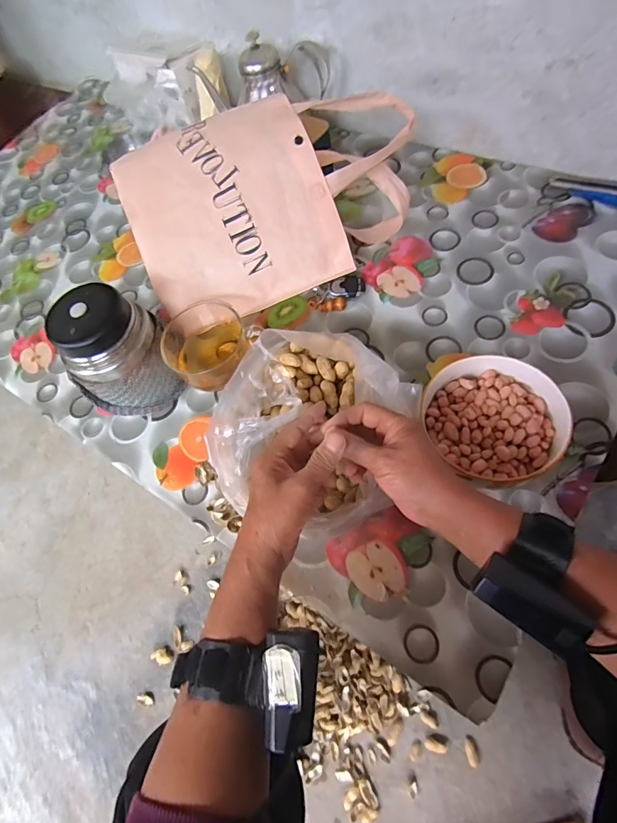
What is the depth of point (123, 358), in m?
0.480
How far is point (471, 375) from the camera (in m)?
0.417
